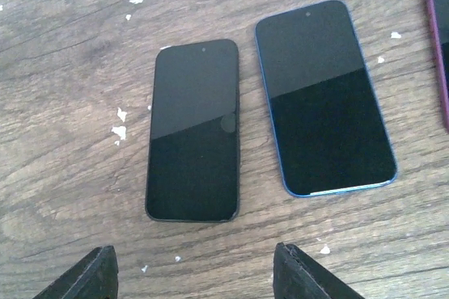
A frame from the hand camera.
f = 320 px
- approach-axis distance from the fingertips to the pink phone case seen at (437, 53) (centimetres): 15.1
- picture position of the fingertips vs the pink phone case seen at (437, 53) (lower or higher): lower
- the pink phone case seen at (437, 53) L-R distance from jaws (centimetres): 16.7 to the right
